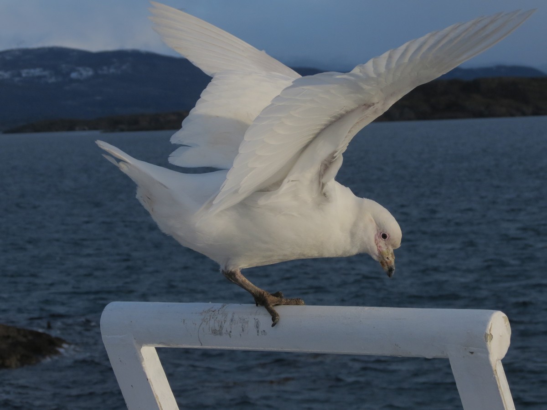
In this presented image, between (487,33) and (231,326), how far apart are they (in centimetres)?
154

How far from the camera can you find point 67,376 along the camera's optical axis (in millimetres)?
11695

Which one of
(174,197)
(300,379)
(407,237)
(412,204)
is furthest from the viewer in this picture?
(412,204)

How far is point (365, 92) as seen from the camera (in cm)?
332

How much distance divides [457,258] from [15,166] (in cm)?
5549

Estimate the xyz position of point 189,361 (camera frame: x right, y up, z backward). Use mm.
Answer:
(-1383, -2582, -12430)

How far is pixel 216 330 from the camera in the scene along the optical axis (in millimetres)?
2645

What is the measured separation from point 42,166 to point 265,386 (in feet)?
191

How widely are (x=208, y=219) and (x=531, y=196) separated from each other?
30937 millimetres

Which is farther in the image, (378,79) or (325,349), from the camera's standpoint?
(378,79)

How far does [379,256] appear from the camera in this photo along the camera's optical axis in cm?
410

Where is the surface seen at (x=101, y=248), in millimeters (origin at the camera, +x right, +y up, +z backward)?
(-5509, -1408, -24062)

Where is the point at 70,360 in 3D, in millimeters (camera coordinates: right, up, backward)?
(-3316, -2542, -12273)

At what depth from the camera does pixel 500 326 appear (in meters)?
2.14

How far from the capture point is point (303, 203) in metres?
3.75

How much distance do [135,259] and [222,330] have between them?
65.2 feet

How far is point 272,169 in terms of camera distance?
3.62 m

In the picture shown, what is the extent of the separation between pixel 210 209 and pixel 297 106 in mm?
631

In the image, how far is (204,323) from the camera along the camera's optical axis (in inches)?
104

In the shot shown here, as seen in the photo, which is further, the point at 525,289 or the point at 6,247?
the point at 6,247

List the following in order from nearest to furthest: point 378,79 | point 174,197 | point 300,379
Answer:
point 378,79 → point 174,197 → point 300,379

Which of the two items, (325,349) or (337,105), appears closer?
(325,349)

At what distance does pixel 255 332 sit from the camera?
8.60 ft
